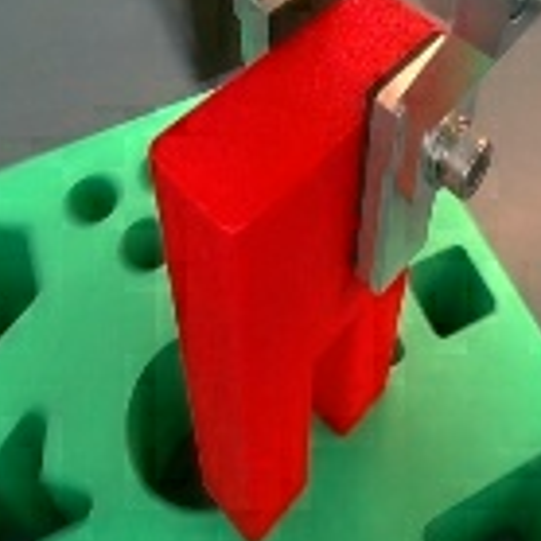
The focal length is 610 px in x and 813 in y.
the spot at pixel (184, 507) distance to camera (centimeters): 24
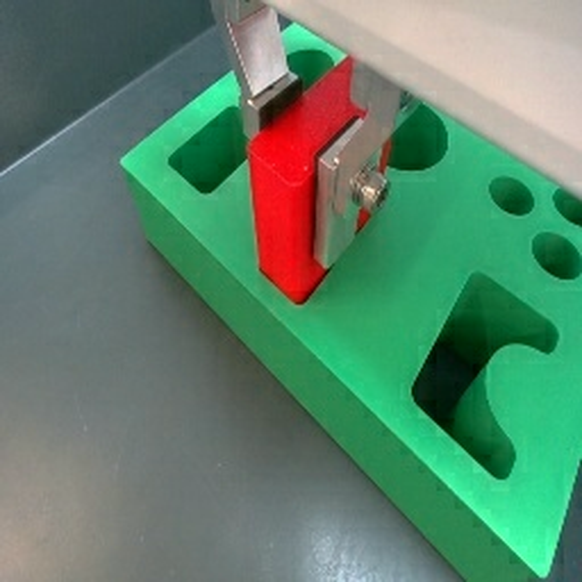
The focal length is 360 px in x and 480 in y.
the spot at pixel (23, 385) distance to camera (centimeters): 19
